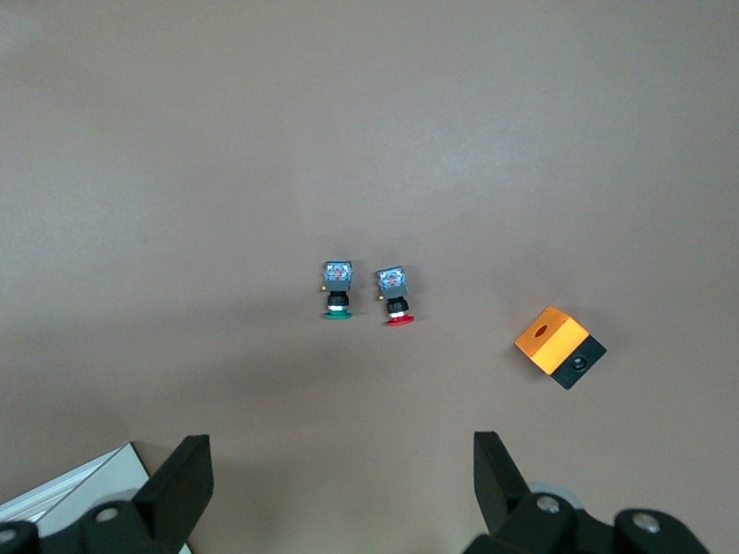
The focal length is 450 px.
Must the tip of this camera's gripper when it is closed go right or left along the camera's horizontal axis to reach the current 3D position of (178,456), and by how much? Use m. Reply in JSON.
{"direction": "left", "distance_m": 0.047}

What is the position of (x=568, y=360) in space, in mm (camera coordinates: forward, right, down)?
(554, 245, 102)

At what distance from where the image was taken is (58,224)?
628 millimetres

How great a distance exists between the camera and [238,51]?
1.919 feet

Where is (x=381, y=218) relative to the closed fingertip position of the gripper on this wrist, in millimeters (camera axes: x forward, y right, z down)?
(448, 24, -142)

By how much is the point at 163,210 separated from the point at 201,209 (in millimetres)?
54

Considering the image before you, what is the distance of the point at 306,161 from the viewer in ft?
1.981

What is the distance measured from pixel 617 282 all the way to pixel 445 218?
254mm

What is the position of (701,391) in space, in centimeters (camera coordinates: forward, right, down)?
(63.0, 46.9, 16.1)

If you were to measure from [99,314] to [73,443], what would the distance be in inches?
8.34

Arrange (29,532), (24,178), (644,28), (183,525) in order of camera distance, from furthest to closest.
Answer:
(24,178) > (644,28) > (183,525) > (29,532)

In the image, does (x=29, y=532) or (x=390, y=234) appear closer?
(x=29, y=532)

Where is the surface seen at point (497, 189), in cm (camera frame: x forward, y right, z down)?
(60.0, 16.8, -12.0)

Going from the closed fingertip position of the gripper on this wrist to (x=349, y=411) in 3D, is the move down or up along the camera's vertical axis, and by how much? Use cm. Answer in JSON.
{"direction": "down", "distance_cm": 13.5}

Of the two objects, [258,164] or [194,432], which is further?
[194,432]

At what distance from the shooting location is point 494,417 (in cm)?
64.8

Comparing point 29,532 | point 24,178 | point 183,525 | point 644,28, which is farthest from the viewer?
point 24,178

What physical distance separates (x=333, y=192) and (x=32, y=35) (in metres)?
0.450

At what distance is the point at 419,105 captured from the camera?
58.7cm

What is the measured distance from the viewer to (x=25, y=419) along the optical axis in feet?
2.208

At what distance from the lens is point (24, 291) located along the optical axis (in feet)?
2.112

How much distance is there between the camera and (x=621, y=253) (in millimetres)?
606

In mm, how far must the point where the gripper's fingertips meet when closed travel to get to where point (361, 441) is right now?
528

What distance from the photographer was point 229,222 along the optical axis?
2.033ft

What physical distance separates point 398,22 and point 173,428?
2.146 ft

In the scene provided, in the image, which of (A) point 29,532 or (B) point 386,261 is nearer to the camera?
(A) point 29,532

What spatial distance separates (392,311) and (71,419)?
1.696ft
